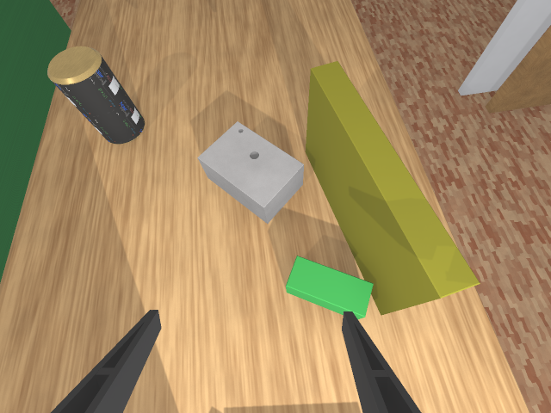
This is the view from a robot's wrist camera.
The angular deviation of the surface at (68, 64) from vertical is 90 deg.
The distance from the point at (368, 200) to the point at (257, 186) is 136 millimeters.
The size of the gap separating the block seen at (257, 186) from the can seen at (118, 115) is 140 millimeters.
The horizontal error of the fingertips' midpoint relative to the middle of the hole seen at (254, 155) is 205 millimeters.
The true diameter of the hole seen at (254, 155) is 12 millimeters.
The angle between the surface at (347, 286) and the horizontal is 0 deg.
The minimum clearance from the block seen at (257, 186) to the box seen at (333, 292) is 66 millimeters.
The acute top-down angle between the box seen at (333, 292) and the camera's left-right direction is 22 deg.
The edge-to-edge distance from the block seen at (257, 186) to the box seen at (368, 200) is 22 millimeters.
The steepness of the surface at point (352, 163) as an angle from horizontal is 90 deg.
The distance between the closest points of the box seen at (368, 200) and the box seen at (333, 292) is 6 millimeters.
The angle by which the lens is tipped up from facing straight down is 26 deg.
